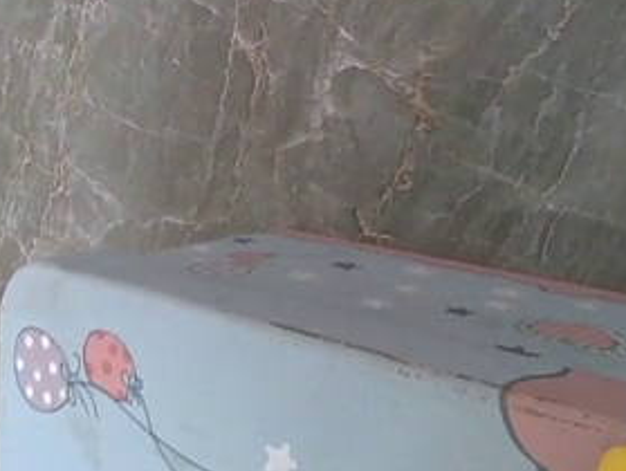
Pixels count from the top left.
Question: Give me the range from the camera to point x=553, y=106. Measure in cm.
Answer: 18

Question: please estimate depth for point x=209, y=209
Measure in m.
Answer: 0.23

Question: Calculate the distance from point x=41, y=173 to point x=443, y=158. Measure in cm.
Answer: 14

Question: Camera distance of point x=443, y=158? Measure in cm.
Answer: 19

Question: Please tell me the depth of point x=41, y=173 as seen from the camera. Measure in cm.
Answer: 28

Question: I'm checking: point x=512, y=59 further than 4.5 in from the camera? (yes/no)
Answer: yes

